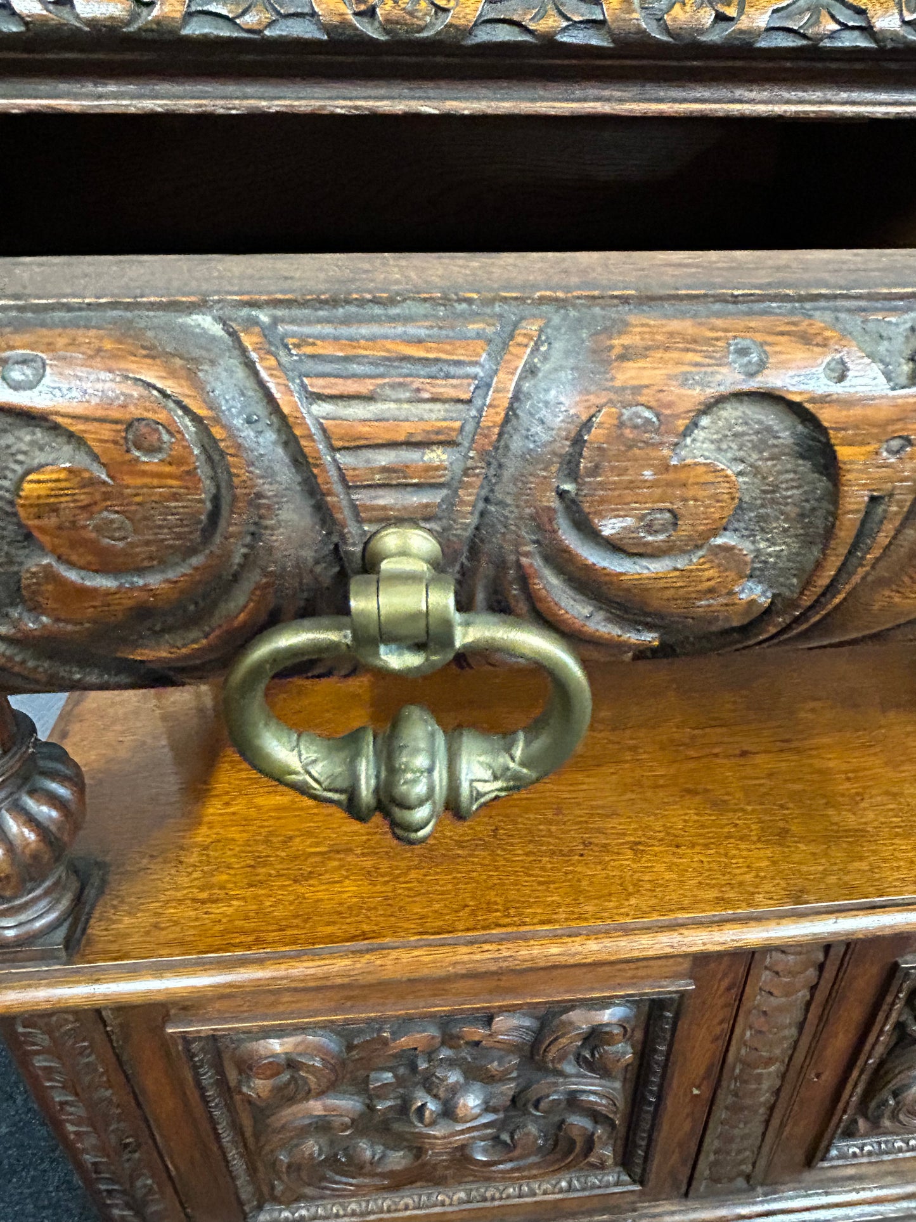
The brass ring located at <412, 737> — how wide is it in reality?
8.5 cm
